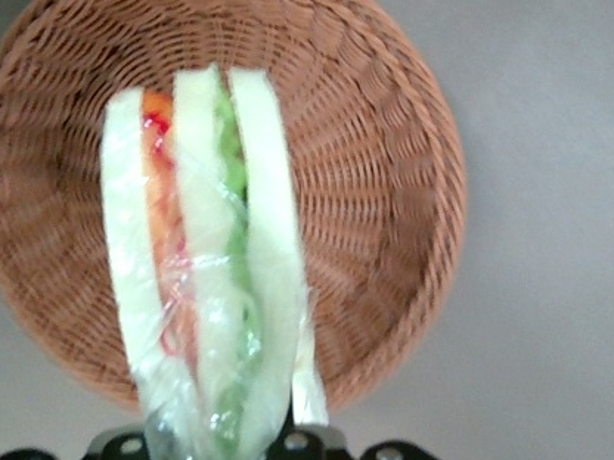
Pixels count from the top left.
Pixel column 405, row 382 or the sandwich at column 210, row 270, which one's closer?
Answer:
The sandwich at column 210, row 270 is in front.
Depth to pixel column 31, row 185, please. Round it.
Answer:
Its depth is about 36 cm.
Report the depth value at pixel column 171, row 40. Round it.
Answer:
Its depth is about 34 cm.
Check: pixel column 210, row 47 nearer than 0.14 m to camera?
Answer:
No.
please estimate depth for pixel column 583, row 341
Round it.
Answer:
About 39 cm.
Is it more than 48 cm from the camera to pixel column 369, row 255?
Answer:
No.
